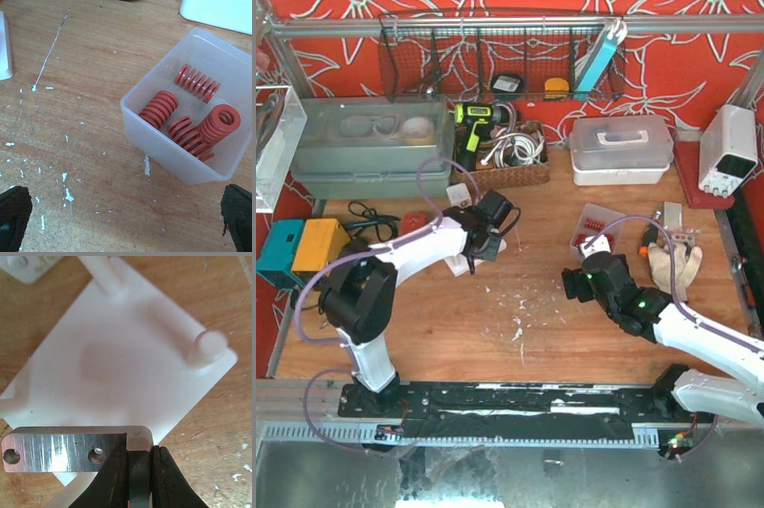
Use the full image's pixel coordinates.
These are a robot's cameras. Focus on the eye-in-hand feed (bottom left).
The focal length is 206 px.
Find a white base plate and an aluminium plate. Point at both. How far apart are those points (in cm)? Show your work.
White base plate: at (125, 361), depth ≈ 15.1 cm
Aluminium plate: at (67, 451), depth ≈ 10.1 cm
Gap across the image ≈ 5.6 cm
Depth gap = 15.1 - 10.1 = 5.0 cm
Total distance = √(gap across the image² + depth gap²) = √(5.6² + 5.0²) = 7.5 cm
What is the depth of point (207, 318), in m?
0.154
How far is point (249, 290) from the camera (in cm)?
14.8
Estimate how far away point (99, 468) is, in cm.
10.0
